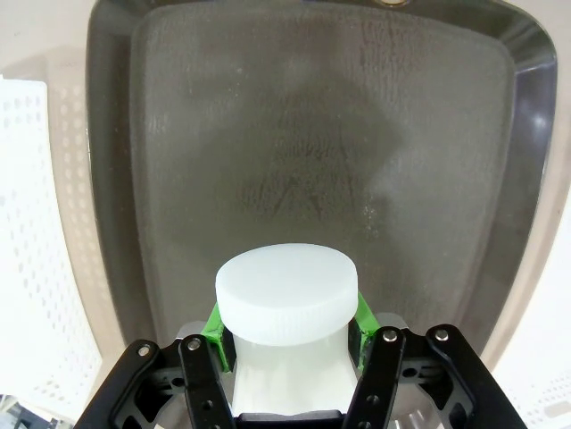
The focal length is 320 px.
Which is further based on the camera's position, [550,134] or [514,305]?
[514,305]

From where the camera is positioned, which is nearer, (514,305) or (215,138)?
(215,138)

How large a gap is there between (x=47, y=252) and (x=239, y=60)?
192mm

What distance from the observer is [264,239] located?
208 millimetres

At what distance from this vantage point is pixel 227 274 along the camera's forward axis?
131 millimetres

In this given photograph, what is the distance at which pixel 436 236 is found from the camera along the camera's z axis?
202 millimetres

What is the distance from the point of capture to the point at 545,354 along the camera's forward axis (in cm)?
19.0

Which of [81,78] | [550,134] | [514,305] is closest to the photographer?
[550,134]

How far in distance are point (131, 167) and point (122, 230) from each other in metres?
0.04

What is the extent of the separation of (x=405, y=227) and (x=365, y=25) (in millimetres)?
127

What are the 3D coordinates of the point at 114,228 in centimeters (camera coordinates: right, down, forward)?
(-10.9, 0.4, 18.6)

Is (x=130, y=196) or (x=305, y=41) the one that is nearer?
(x=305, y=41)

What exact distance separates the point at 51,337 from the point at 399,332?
26.0cm

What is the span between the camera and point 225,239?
20.9 cm

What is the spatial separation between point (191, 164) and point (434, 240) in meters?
0.17

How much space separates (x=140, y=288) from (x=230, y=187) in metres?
0.10

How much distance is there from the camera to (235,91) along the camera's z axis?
0.569 feet

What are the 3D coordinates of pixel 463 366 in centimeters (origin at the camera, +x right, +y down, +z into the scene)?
(5.8, 4.7, 8.7)

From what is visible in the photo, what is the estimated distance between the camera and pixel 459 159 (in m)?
0.18

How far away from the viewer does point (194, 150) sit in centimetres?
18.7

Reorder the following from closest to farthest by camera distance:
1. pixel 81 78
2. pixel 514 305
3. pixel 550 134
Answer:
pixel 550 134 < pixel 81 78 < pixel 514 305

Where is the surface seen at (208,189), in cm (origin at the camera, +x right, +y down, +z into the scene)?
(-4.8, -2.0, 19.6)

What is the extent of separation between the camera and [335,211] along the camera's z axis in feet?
0.65
